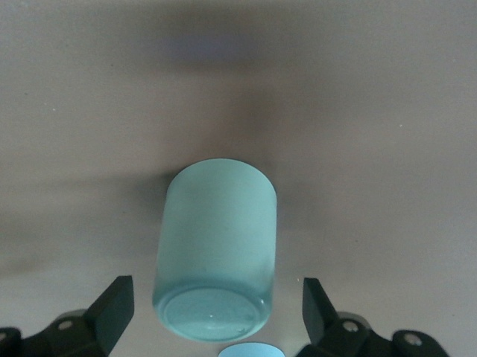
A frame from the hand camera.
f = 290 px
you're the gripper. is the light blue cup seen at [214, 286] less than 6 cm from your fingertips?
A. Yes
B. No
A
